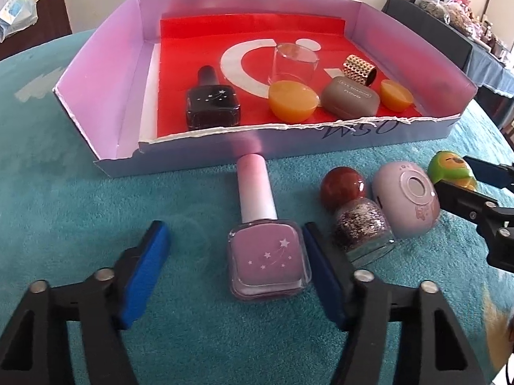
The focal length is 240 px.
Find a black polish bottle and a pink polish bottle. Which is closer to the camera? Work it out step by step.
Black polish bottle: pixel (211, 103), depth ≈ 14.8 cm
Pink polish bottle: pixel (268, 261), depth ≈ 9.5 cm
Depths: 9.5 < 14.8
Answer: pink polish bottle
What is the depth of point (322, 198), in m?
0.13
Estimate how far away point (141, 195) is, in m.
0.13
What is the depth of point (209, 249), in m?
0.12
